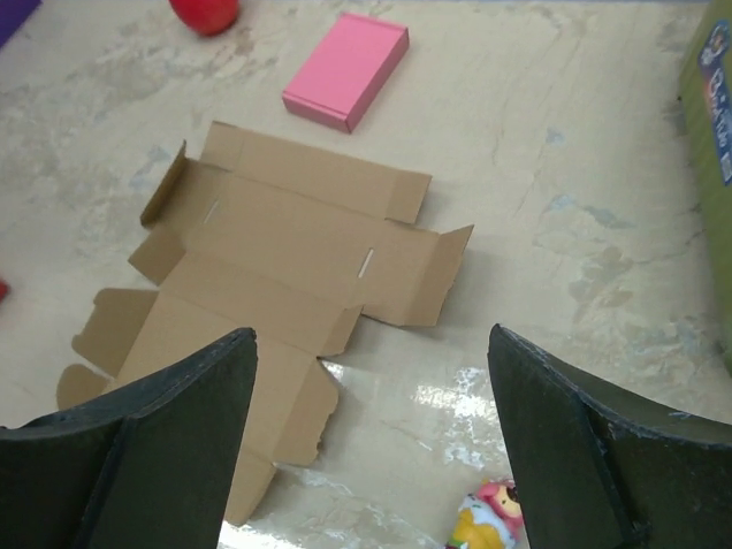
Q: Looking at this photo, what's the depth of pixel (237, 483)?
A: 356 mm, roughly.
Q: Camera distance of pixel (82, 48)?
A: 604 mm.
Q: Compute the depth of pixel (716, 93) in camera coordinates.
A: Pixel (716, 93) sits about 319 mm away.
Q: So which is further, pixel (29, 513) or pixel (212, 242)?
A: Farther: pixel (212, 242)
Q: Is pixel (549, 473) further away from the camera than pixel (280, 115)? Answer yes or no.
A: No.
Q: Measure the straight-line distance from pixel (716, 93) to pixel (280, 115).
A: I'd say 388 mm.
